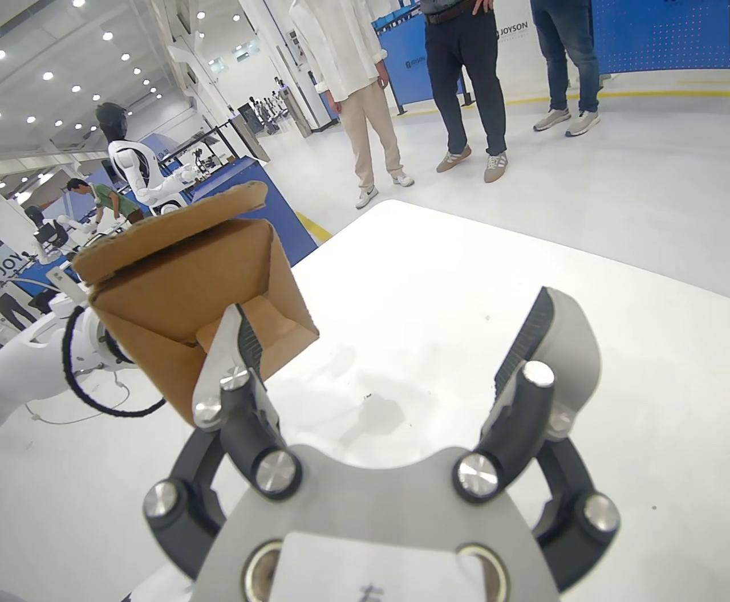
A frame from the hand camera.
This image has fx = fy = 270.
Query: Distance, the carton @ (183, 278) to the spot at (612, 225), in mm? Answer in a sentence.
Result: The vector from the carton @ (183, 278) to the spot at (612, 225) has a length of 1681 mm.
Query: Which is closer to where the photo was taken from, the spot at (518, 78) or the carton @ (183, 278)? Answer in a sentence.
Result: From the camera's viewpoint, the closer of the spot at (518, 78) and the carton @ (183, 278) is the carton @ (183, 278).
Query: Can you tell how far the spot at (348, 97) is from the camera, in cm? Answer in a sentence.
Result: Along the camera's viewing axis, the spot at (348, 97) is 197 cm out.
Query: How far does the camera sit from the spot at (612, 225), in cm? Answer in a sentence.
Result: Measured from the camera, the spot at (612, 225) is 124 cm away.
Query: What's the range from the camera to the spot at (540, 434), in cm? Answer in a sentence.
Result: In camera coordinates, the spot at (540, 434) has a depth of 6 cm.
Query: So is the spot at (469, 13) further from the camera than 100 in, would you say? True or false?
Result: False
